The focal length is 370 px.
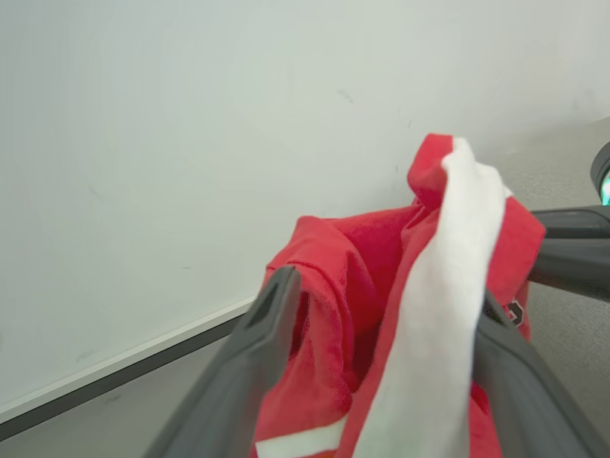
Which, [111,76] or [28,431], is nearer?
[111,76]

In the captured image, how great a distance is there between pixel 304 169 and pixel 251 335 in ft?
2.124

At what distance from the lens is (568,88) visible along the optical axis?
0.984 metres

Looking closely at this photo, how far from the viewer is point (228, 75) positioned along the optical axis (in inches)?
23.16

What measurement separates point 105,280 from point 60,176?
180mm

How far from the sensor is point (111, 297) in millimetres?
663

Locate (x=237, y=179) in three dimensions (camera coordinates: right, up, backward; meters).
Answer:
(-0.113, 0.085, -0.670)

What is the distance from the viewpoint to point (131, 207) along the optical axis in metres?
0.613

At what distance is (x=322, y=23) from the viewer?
2.005 feet

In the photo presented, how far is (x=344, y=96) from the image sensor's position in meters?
0.687

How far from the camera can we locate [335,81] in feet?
2.184

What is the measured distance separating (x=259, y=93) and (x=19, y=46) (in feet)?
0.976

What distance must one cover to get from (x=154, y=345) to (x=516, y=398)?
30.20 inches

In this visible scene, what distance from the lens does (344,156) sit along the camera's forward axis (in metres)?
0.744

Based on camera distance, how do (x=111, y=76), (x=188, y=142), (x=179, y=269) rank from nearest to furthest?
1. (x=111, y=76)
2. (x=188, y=142)
3. (x=179, y=269)

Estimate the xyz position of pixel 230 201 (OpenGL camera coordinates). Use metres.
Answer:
(-0.128, 0.047, -0.682)

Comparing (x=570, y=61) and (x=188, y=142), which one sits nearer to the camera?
(x=188, y=142)
